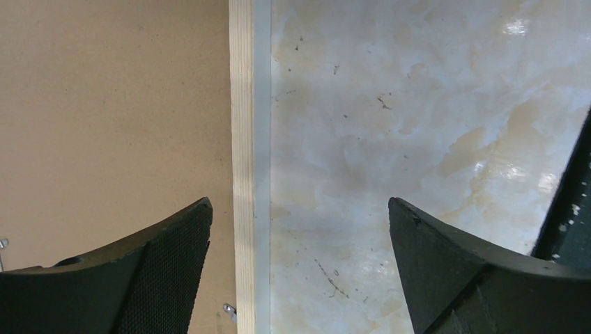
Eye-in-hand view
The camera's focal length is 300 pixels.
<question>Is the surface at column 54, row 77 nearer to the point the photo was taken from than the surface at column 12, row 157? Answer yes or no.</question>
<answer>yes</answer>
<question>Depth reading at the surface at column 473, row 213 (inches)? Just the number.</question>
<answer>6.1</answer>
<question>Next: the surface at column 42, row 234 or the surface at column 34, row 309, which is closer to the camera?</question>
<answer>surface at column 34, row 309</answer>
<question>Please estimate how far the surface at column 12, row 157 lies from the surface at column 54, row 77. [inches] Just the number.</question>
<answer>4.3</answer>
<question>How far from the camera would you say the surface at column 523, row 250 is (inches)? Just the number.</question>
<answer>5.9</answer>
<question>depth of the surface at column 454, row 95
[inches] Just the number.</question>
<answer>5.8</answer>
